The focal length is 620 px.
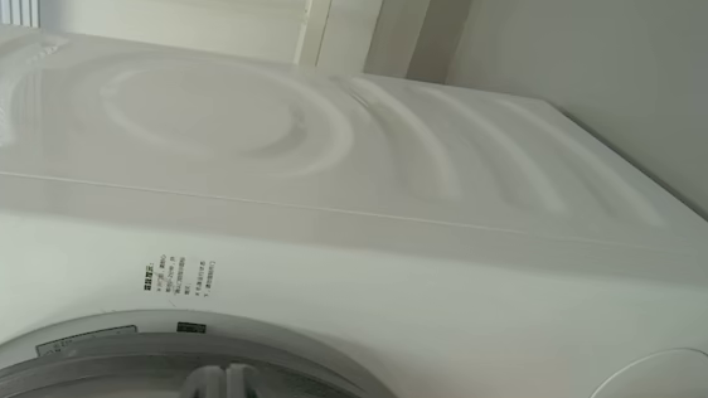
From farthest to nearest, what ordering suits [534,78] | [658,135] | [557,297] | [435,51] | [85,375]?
[435,51], [534,78], [658,135], [557,297], [85,375]

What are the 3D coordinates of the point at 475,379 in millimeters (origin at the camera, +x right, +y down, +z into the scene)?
(92, 141, 503)

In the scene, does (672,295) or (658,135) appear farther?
(658,135)

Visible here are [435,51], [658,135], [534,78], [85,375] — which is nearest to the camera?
[85,375]

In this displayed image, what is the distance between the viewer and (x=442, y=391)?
502mm

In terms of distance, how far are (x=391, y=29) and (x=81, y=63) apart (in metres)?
0.75

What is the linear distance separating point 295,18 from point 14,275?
3.242 ft

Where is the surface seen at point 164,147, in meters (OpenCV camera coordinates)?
(-0.153, -0.043, 0.494)

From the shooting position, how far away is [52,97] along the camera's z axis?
0.53m

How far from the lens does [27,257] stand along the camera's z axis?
1.220ft

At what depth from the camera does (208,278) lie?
0.41 m

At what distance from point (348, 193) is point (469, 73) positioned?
706 millimetres

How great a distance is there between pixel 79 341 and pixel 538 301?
32.1 cm

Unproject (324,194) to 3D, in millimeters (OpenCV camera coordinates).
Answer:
(-24, -3, 485)

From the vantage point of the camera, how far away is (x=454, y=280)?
45.0cm

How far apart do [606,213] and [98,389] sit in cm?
43.3

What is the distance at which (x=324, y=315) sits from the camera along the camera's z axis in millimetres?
442

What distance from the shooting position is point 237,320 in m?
0.43

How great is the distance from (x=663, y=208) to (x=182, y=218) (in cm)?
43.0

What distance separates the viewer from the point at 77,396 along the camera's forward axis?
38.6 centimetres

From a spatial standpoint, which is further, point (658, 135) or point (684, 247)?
point (658, 135)

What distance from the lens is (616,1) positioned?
81.8 cm

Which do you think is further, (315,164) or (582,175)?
(582,175)
